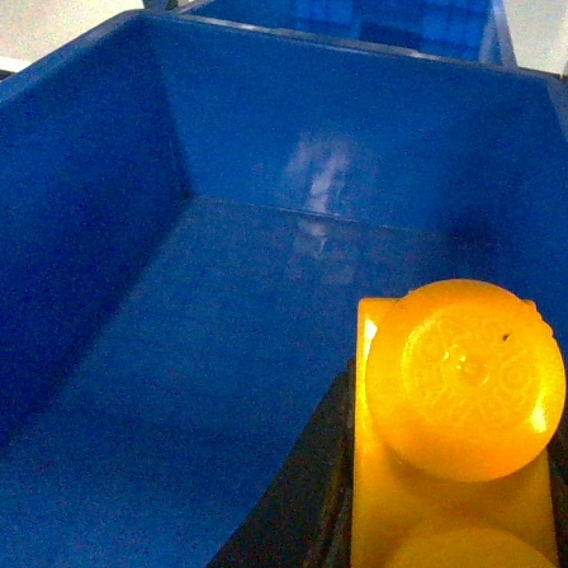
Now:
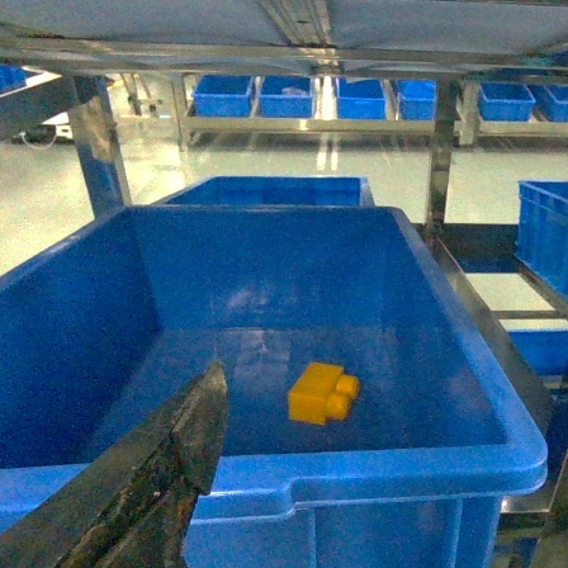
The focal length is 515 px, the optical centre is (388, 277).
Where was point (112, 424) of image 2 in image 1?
[103, 349]
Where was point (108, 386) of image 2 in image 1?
[103, 289]
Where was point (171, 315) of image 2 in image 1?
[207, 177]
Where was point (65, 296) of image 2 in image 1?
[15, 174]
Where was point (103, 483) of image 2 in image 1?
on the gripper
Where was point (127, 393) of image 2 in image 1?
[132, 298]
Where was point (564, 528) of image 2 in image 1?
out of view
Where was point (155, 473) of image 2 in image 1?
on the gripper
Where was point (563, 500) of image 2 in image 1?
out of view
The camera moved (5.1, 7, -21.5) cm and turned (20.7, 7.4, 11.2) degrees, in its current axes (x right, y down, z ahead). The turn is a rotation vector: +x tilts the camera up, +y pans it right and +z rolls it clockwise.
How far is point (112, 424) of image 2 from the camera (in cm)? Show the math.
Same point in image 1: (103, 349)
Lens distortion: small
Corrected for the turn = (103, 349) rotated by (-20.7, -7.4, -11.2) degrees = (-2, 656)
Shift in y = 656 - 424 = 232 px
Pixels from centre = 656 - 277 = 379 px
Depth = (focal length * move down - pixels from centre * move ahead) / shift = (515 * 7 - 379 * (-21.5)) / 232 = (3605 - (-8148.5)) / 232 = 11753.5 / 232 = 50.7 cm
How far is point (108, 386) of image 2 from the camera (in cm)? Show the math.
Same point in image 1: (103, 289)
Lens distortion: small
Corrected for the turn = (103, 289) rotated by (-20.7, -7.4, -11.2) degrees = (1, 572)
Shift in y = 572 - 386 = 186 px
Pixels from centre = 572 - 277 = 295 px
Depth = (focal length * move down - pixels from centre * move ahead) / shift = (515 * 7 - 295 * (-21.5)) / 186 = (3605 - (-6342.5)) / 186 = 9947.5 / 186 = 53.5 cm
